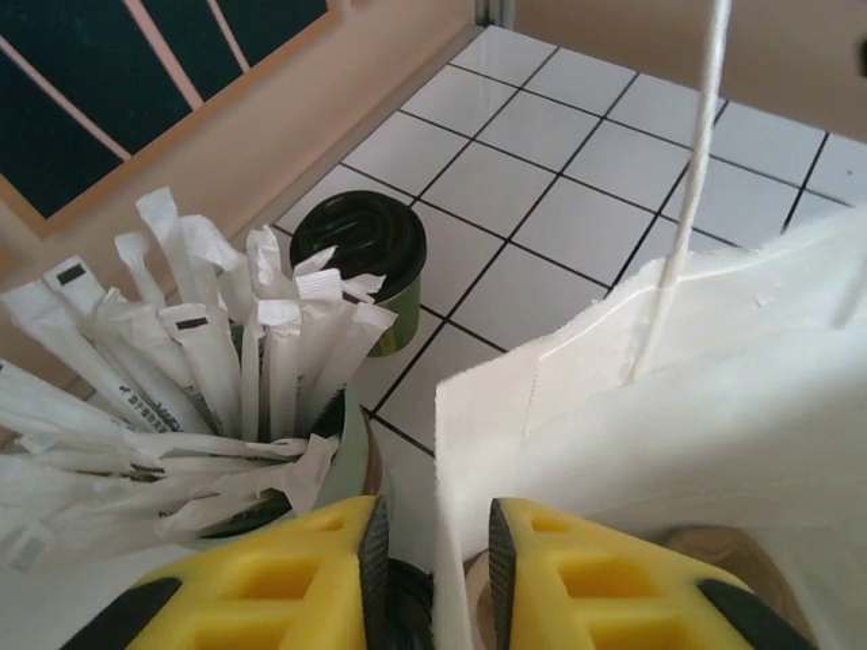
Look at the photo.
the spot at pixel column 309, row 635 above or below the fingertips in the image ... below
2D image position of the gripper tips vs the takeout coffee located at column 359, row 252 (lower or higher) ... lower
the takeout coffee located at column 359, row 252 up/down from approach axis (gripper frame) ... down: 0.032 metres
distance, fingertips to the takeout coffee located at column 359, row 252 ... 0.252 metres
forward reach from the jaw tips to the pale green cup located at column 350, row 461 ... 0.119 metres
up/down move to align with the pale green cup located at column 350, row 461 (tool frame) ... down: 0.088 metres
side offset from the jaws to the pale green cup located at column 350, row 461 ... left: 0.038 metres
